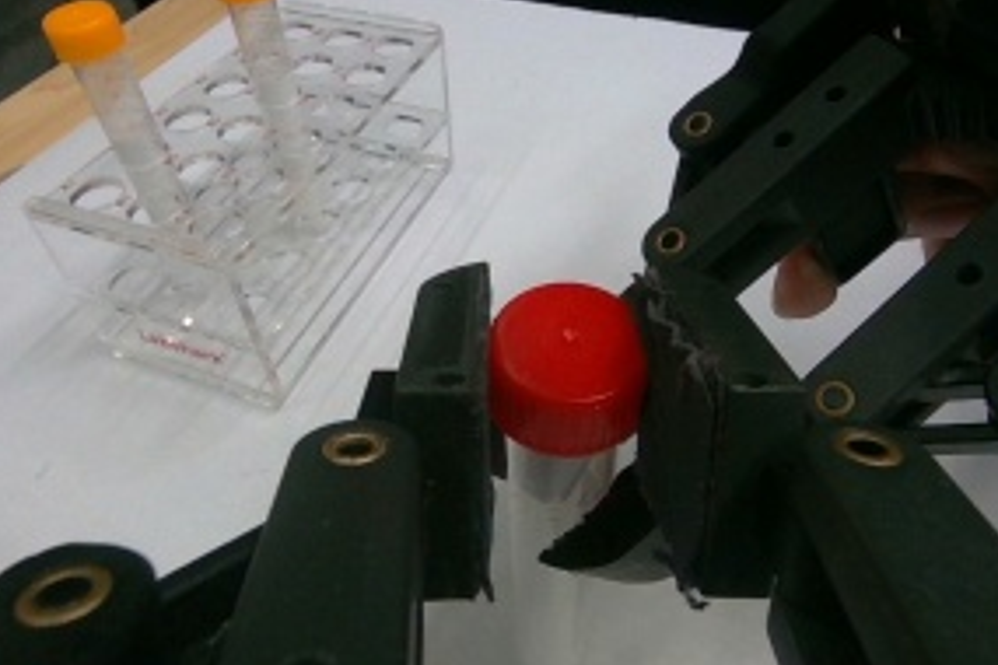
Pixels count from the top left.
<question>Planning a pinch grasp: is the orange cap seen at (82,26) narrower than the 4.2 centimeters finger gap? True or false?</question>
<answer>True.</answer>
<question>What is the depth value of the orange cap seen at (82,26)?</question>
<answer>223 millimeters, roughly.</answer>
